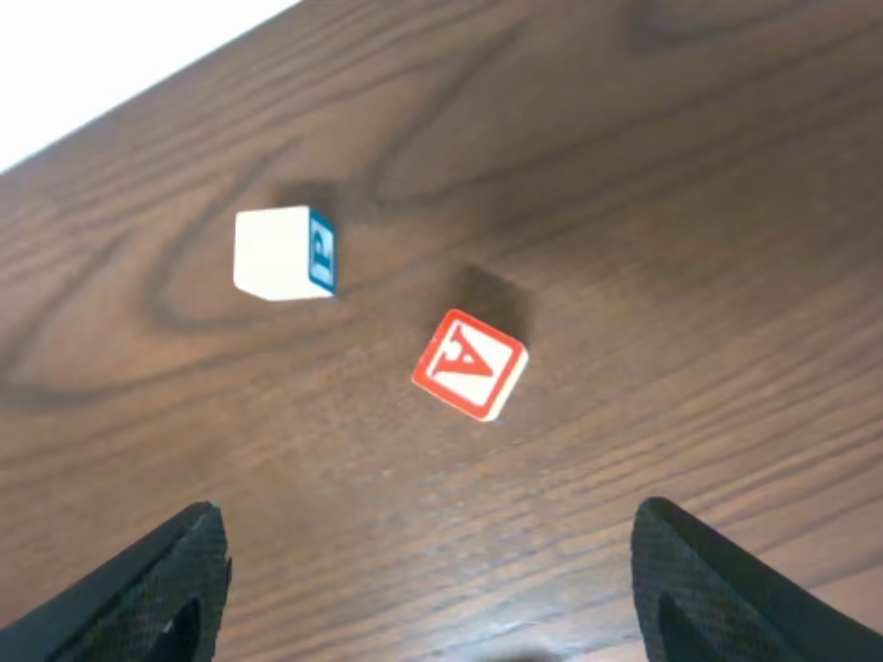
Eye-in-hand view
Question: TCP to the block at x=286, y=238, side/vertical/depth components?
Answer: left by 5.3 cm; up by 0.8 cm; forward by 14.9 cm

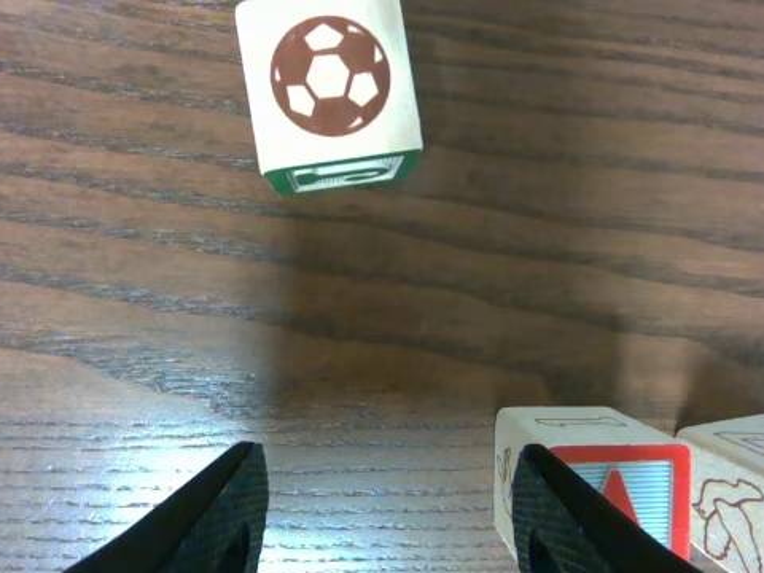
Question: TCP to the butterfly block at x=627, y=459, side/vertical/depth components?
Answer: right by 4.7 cm; up by 0.0 cm; forward by 0.2 cm

